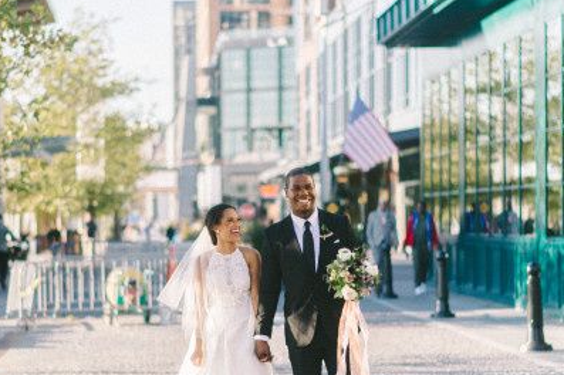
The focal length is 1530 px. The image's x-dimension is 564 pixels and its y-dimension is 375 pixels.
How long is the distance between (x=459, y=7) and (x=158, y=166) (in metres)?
45.7

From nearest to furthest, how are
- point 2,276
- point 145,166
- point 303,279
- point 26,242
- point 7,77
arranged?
1. point 303,279
2. point 7,77
3. point 2,276
4. point 26,242
5. point 145,166

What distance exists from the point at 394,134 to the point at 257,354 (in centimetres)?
3615

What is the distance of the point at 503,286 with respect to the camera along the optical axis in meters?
24.8

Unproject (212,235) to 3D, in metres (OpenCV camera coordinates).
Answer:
(-0.39, 0.27, 8.62)

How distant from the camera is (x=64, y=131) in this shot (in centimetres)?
5350

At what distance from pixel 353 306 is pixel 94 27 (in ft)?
142

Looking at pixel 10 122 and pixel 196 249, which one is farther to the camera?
pixel 10 122

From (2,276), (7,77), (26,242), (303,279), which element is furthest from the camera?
(26,242)

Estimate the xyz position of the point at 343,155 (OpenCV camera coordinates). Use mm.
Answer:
(2103, -1100, 52816)

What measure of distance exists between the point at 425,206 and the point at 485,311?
179 inches

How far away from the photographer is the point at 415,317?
2245 cm

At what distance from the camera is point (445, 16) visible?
26.3 metres

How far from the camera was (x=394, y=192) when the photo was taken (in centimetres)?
5233

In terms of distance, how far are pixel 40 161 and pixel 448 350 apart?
31.0ft

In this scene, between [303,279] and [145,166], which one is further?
[145,166]

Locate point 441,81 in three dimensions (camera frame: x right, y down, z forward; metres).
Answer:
(3.10, -2.06, 29.98)

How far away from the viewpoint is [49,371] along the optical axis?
15367 millimetres

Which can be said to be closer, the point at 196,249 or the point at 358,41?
the point at 196,249

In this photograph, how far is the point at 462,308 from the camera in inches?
956

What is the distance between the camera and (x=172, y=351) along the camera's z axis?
1742 cm

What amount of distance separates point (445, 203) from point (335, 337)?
2176cm

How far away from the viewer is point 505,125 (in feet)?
80.4
